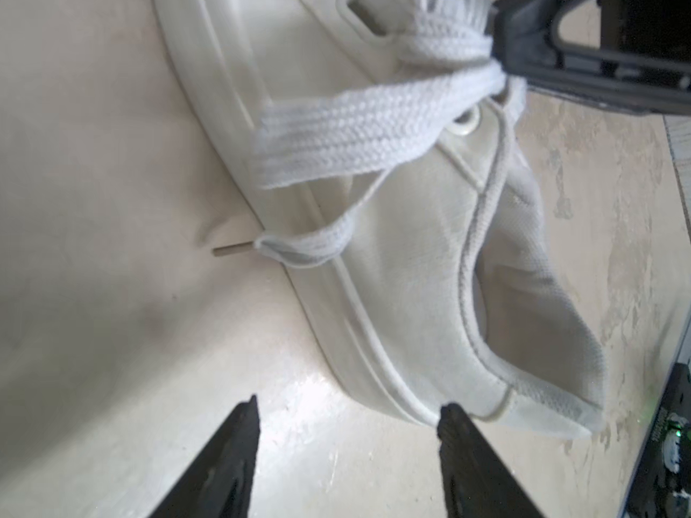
Operator: Which direction, right or left as seen in the image, should the eyelet at (x=464, y=125) be nudged to get it farther from the sneaker at (x=356, y=102)?
Robot: Right
Operator: Sweeping the eyelet at (x=464, y=125) away from the sneaker at (x=356, y=102) means moving it which way in the image, left or right?
Robot: Right
